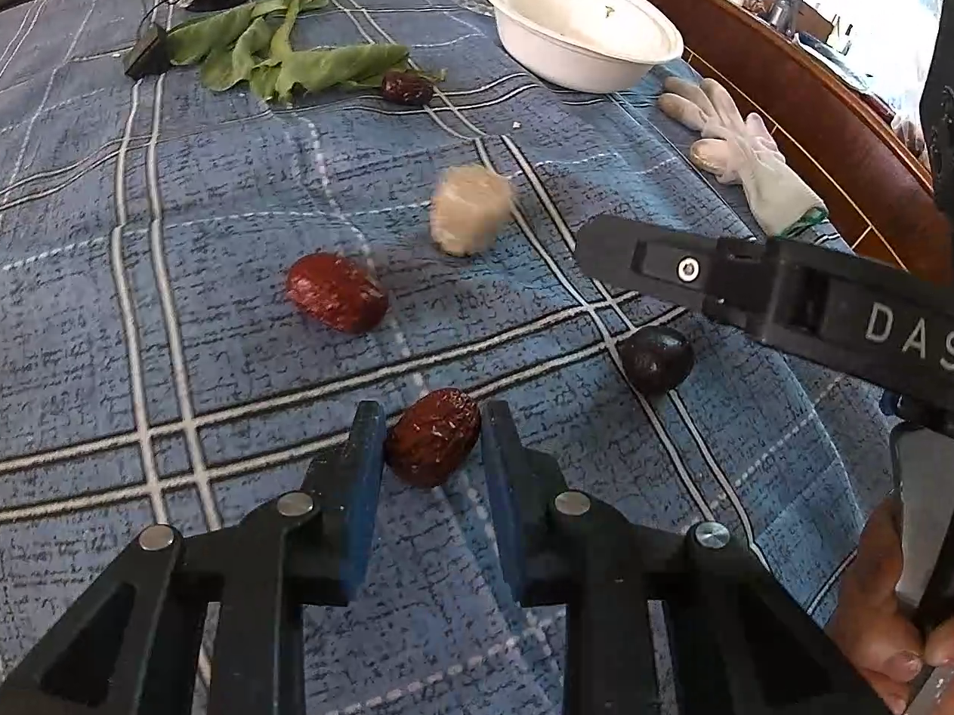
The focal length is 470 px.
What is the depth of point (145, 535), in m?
0.063
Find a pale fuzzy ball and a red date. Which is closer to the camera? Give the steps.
Pale fuzzy ball: pixel (472, 209), depth ≈ 15.4 cm
Red date: pixel (434, 447), depth ≈ 11.3 cm
Compare the depths: 11.3 < 15.4
Closer to the camera: red date
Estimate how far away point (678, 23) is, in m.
0.610
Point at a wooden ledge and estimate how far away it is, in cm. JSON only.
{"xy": [776, 50], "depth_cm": 45.1}
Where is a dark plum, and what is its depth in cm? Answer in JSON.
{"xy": [657, 358], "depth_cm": 14.1}
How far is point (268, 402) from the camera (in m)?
0.125
